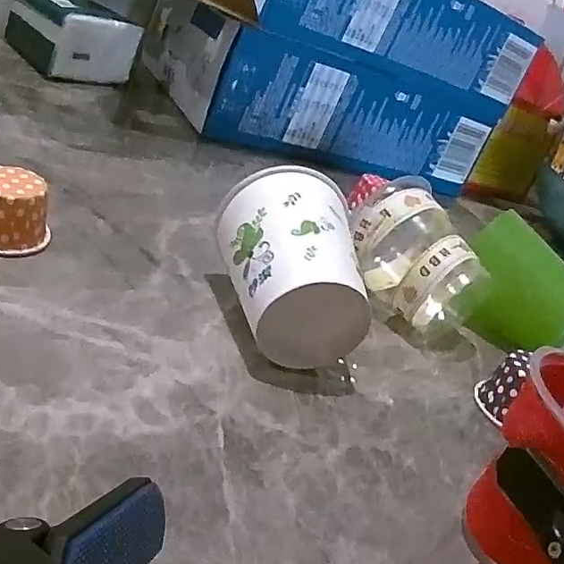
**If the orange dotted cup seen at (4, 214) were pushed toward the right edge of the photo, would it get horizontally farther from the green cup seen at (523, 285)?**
no

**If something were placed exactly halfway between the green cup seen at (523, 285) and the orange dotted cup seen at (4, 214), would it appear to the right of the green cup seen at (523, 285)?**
no

